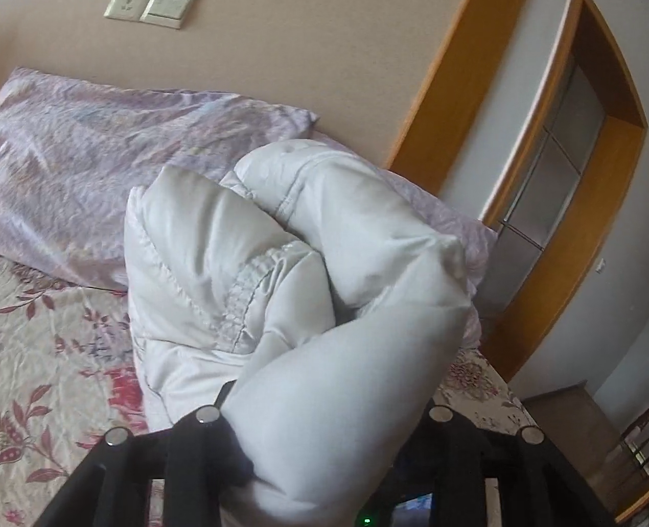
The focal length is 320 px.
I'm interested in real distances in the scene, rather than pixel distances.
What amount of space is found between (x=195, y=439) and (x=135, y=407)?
304 millimetres

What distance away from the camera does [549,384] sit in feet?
6.765

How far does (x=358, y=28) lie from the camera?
51.1cm

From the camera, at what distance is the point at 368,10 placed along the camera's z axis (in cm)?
49.0

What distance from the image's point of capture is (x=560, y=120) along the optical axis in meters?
1.101

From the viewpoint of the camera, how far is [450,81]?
59.8 cm

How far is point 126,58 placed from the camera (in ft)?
1.347

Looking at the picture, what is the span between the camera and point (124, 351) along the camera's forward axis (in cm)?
33.8

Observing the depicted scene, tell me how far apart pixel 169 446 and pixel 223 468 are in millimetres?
15

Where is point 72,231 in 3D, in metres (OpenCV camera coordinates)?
(-0.383, -0.054, 0.364)

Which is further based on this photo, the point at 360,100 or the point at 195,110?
the point at 360,100

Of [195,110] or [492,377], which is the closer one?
[195,110]

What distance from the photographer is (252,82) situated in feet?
1.704

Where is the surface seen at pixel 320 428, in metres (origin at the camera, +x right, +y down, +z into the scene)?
(-0.001, 0.037, 0.063)

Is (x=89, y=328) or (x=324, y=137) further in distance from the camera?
(x=324, y=137)

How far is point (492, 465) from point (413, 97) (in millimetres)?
718

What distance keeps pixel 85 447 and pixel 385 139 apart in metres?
0.744
